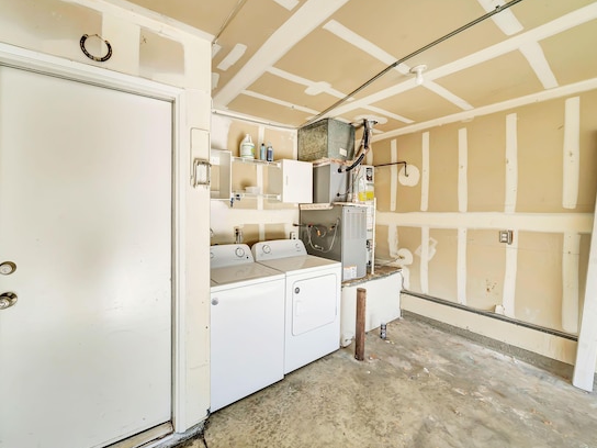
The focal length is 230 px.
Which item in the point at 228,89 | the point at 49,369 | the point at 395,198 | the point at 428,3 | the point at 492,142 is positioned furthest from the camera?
the point at 395,198

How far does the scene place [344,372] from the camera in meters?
2.21

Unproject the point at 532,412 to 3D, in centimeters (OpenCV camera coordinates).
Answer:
(175, 142, 190)

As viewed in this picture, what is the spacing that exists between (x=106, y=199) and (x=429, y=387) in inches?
112

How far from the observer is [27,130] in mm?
1039

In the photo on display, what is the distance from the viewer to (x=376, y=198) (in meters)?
3.78

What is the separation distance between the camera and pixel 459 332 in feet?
9.73

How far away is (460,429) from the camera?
1.70 meters

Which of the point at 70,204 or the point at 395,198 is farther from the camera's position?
the point at 395,198

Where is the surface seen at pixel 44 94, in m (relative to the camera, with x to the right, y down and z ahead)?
(-1.31, -0.66, 1.07)

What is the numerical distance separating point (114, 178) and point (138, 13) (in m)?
0.96

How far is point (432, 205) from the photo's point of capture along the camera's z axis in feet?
10.5

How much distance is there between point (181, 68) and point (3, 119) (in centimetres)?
91

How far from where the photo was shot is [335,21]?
4.62 feet

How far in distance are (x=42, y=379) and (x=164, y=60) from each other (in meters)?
1.88

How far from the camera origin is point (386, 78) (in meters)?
2.05

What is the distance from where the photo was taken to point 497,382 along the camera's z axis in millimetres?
2203

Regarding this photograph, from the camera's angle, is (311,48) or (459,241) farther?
(459,241)

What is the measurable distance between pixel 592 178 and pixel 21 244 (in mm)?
4144

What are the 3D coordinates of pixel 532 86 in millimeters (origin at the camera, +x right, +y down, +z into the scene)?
(2088, -1244, 2265)

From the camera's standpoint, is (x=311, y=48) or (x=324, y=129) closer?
(x=311, y=48)

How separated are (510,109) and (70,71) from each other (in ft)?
12.2

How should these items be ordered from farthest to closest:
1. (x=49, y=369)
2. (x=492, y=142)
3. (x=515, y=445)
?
1. (x=492, y=142)
2. (x=515, y=445)
3. (x=49, y=369)
